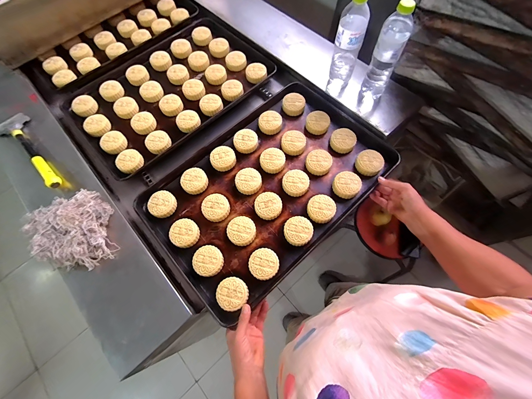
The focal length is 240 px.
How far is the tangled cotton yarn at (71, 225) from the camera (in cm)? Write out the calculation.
Opposite edges: (28, 247), (119, 247)
Actual span: about 21.1 cm
Span in the image = 119 - 28 = 91 px
Depth = focal length * actual span / span in the image = 240 * 21.1 / 91 = 55.6 cm
